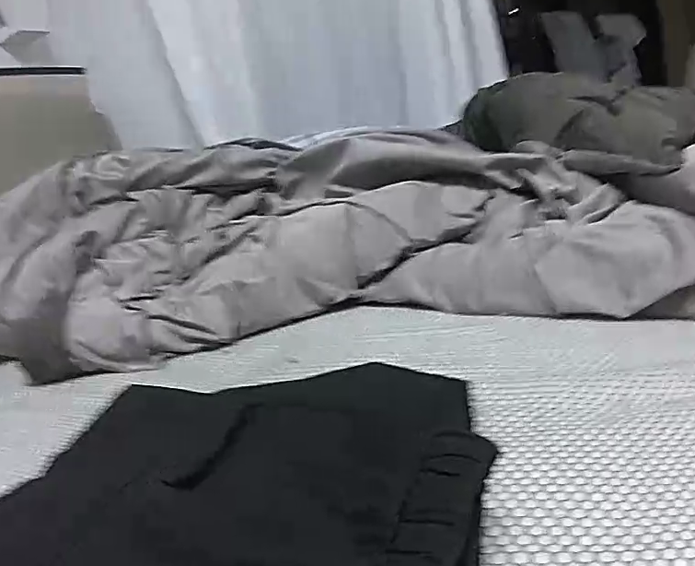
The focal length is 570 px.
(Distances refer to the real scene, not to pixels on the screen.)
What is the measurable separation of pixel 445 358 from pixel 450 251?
217 millimetres

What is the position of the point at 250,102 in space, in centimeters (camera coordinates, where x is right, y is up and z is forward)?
(-31.3, 62.0, 184.8)

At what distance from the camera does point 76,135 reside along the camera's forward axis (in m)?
1.711

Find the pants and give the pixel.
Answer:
(254,529)

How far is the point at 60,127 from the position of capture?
1.640 meters

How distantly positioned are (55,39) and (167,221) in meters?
1.442

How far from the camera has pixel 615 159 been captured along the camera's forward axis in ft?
2.127

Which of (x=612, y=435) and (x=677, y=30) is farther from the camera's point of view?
(x=677, y=30)

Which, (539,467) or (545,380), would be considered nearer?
(539,467)

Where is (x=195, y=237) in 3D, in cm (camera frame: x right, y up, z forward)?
(-22.6, 7.5, 84.4)

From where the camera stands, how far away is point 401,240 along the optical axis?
71.1cm

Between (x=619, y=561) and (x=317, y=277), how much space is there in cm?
52.7

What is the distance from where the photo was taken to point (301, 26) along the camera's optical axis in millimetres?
1786

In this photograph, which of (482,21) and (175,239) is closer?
(175,239)

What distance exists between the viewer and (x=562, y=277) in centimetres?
58.4

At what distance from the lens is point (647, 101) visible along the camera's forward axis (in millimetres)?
729

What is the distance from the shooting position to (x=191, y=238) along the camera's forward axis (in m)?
0.846

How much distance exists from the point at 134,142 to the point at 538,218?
5.304ft
